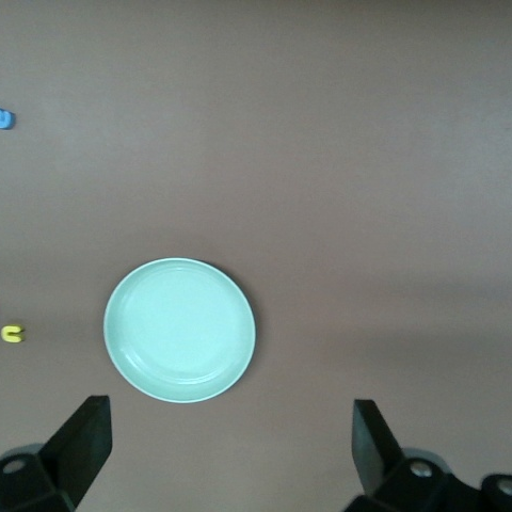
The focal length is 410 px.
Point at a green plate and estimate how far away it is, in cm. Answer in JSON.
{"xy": [179, 331], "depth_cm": 56.0}
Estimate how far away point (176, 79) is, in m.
0.511
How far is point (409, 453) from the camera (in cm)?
58.3
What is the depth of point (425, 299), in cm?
54.8
